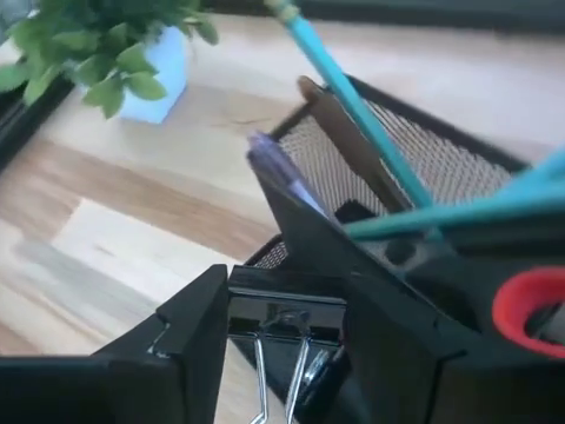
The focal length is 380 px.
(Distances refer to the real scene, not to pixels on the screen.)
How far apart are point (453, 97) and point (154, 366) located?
0.913ft

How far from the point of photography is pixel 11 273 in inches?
10.22

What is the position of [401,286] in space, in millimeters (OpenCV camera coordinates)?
(36, 23, 119)

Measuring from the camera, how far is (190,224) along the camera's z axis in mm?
255

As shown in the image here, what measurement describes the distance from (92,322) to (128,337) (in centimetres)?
19.8

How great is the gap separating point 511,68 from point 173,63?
0.778ft

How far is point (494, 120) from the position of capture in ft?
0.837

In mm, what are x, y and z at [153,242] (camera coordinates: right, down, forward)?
(-88, 20, 253)

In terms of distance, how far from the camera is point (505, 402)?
0.049 metres

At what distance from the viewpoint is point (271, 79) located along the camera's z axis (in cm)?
31.3

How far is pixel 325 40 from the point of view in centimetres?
32.6

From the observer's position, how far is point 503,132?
0.250 m

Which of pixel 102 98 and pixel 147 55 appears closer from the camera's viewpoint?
pixel 102 98

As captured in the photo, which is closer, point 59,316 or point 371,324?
point 371,324

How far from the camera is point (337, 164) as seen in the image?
15.1 centimetres

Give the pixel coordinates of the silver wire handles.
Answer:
(281, 360)

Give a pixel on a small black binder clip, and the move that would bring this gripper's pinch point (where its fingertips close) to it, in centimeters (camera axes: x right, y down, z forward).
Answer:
(285, 312), offset (0.0, 0.8, -0.8)

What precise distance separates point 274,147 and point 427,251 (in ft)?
0.206

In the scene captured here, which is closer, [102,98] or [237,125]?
[102,98]
